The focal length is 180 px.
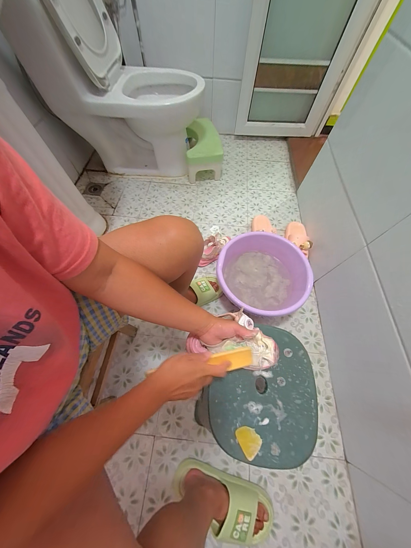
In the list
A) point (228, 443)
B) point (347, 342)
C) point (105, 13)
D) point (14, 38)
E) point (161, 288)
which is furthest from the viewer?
point (105, 13)

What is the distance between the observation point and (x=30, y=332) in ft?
0.658

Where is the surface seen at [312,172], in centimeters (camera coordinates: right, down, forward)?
(58.4, -55.0, 98.1)

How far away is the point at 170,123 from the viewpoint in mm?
892

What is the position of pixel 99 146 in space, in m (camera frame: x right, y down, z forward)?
(-0.654, -0.785, 1.113)

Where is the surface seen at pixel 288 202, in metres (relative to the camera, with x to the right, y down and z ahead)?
(0.493, -0.424, 1.075)

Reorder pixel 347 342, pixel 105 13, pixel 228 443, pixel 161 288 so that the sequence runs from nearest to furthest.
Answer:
1. pixel 161 288
2. pixel 228 443
3. pixel 347 342
4. pixel 105 13

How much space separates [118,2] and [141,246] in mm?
1922

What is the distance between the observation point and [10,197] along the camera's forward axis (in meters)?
0.160

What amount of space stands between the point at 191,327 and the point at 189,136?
135.1 cm

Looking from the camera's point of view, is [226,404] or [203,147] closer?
[226,404]

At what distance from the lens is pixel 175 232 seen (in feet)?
1.096

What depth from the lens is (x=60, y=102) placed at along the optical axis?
889mm

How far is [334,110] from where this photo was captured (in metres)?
1.222

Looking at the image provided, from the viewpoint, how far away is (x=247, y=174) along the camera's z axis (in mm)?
1192

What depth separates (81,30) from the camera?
0.734 meters

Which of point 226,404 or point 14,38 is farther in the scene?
point 14,38

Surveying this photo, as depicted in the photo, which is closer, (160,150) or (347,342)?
(347,342)

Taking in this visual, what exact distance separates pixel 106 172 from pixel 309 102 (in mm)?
1373

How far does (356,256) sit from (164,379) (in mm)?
696

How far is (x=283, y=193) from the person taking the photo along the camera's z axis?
110.8 centimetres

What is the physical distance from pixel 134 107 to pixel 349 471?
1.609 meters

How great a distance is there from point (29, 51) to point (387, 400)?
1.766 meters
